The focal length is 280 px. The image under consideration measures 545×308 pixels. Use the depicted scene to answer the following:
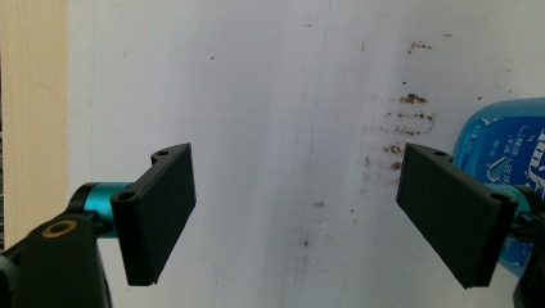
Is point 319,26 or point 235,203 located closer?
point 319,26

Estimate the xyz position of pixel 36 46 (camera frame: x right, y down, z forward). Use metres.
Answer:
(-0.213, -0.097, 0.249)

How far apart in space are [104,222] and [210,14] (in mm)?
171

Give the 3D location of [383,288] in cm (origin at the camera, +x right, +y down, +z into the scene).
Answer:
(8.1, 9.8, 20.2)

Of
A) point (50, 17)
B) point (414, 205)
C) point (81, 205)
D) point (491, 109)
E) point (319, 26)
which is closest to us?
point (81, 205)

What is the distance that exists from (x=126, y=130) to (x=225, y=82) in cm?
9.1

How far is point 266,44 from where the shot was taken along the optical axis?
0.194m

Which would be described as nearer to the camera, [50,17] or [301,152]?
[301,152]

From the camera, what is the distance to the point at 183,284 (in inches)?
9.07

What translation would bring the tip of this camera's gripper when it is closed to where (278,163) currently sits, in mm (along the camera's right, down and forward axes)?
(-6, -1, 90)

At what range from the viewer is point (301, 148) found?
0.199 metres

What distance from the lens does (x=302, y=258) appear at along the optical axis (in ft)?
0.687

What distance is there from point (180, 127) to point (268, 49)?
0.088 meters

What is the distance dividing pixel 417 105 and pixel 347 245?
0.108 metres

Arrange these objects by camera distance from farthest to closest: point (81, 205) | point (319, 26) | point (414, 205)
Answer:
1. point (319, 26)
2. point (414, 205)
3. point (81, 205)

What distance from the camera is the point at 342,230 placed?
201 mm

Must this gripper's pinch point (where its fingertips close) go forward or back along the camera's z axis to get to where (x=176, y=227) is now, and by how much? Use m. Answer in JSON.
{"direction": "back", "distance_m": 0.023}

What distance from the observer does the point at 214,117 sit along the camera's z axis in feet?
0.681

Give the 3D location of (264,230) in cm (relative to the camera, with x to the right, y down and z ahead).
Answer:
(-0.7, 5.8, 21.2)

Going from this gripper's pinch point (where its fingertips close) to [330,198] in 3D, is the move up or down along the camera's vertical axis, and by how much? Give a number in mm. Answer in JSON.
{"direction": "down", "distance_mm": 24}

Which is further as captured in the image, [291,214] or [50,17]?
[50,17]

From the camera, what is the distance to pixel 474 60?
17.4 cm

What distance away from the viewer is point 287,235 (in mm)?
209

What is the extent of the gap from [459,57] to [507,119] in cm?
5.9

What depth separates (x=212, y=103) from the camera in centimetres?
20.6

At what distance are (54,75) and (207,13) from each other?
0.161 m

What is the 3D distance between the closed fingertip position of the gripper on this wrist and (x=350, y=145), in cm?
9.2
